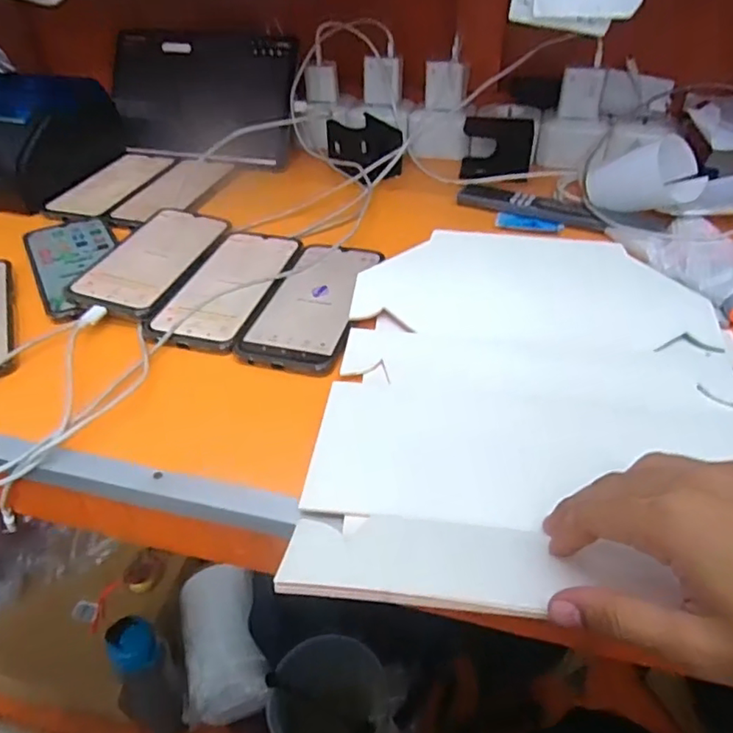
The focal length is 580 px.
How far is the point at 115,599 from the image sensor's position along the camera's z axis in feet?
3.160

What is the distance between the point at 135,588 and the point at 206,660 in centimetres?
22.3

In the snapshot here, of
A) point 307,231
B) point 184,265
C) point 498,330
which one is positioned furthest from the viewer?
point 307,231

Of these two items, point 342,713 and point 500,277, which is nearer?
point 500,277

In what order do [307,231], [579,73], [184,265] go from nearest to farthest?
[184,265], [307,231], [579,73]

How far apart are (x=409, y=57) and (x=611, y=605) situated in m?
0.721

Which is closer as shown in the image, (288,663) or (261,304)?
(261,304)

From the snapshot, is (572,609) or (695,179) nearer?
(572,609)

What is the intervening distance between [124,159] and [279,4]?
269mm

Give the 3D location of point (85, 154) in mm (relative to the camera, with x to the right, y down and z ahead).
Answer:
(-341, -257, 705)

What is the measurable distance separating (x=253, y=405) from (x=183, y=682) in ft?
2.202

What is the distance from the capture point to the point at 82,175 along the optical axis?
0.697 m

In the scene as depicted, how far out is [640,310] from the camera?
18.20 inches

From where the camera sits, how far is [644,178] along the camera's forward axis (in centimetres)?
55.6

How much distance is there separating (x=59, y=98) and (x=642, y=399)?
27.57 inches

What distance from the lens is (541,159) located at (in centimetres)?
70.3

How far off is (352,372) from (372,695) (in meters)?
0.648

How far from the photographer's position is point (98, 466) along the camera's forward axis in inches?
14.42

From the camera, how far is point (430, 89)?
2.372 ft

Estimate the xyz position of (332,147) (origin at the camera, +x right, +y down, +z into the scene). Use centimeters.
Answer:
(-4.2, -26.6, 70.7)

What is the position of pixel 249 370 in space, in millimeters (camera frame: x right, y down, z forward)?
(-87, 3, 430)

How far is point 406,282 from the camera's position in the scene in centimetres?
48.5

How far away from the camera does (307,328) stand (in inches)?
18.03
